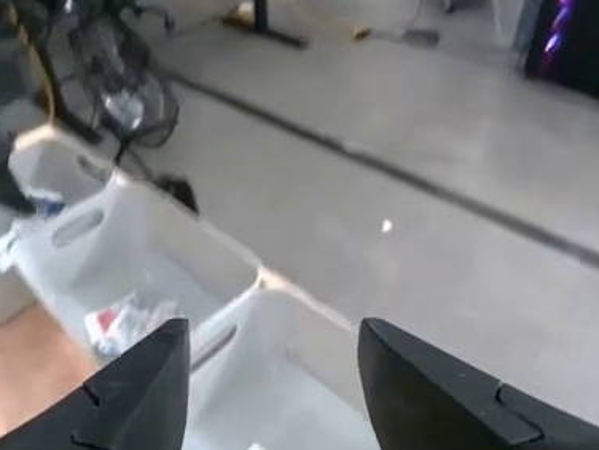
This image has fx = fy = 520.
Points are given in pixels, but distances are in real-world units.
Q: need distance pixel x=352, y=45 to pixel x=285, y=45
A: 0.38 meters
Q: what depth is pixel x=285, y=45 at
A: 3.07 meters
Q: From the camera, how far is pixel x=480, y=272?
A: 1.70 meters
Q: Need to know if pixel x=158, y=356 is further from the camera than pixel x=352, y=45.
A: No
